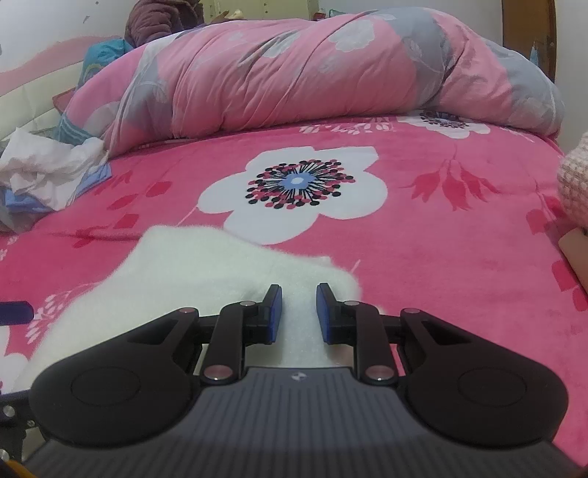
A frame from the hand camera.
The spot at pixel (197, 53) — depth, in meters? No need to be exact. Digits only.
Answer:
0.46
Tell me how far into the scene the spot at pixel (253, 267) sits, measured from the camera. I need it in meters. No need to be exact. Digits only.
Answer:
0.16
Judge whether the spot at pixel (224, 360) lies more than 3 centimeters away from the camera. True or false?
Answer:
true
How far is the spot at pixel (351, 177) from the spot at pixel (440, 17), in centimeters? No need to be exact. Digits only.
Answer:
50
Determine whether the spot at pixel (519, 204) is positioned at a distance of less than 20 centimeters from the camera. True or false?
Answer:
false
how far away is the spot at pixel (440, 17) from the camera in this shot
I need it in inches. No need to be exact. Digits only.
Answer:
17
